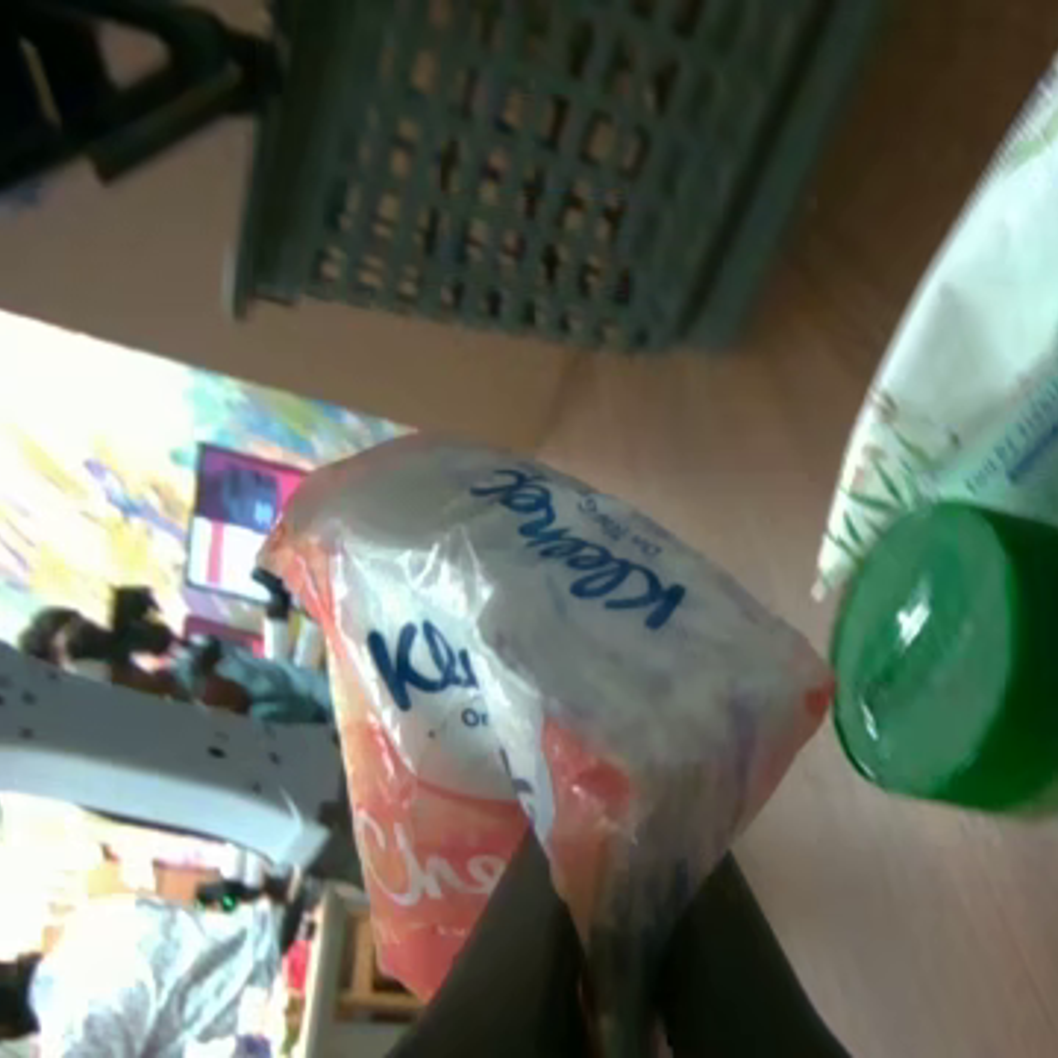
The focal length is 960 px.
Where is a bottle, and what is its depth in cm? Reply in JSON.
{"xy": [997, 718], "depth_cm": 18.0}
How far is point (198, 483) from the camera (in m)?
2.917
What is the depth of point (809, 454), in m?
0.457
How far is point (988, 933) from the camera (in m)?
0.279
